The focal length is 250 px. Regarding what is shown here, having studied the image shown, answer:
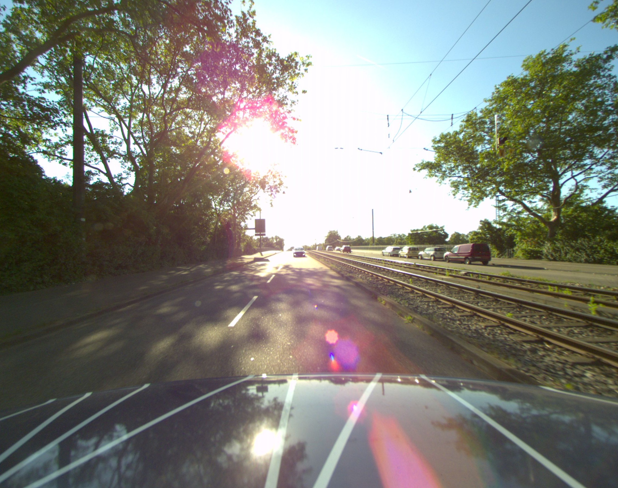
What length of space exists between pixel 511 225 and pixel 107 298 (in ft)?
101

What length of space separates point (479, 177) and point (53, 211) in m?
25.8

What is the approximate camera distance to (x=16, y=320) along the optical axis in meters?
5.29

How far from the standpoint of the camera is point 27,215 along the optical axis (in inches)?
303

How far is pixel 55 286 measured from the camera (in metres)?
8.85

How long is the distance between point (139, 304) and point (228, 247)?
24.1m

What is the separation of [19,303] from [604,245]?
1187 inches

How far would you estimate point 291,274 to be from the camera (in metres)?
14.7

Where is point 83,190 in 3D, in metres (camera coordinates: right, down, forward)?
(-10.65, -2.52, 11.07)

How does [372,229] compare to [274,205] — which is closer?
[274,205]

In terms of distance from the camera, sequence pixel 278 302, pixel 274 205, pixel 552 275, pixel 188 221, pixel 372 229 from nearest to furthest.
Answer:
pixel 278 302
pixel 552 275
pixel 188 221
pixel 274 205
pixel 372 229

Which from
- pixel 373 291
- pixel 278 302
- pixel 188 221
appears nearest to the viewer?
pixel 278 302

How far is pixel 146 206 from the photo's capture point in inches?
610

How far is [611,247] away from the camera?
56.4ft

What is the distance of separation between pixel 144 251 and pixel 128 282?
418 cm

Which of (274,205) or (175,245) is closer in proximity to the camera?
(175,245)

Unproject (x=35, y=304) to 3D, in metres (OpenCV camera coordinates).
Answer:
(-8.01, 1.76, 6.71)

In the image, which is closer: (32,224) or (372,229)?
(32,224)

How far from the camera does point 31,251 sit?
327 inches

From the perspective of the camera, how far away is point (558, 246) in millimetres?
20786

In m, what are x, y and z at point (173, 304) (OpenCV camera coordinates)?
(-4.30, 1.90, 7.51)

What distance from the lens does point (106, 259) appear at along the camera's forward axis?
1152cm

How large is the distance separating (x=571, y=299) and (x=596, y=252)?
16.1 meters
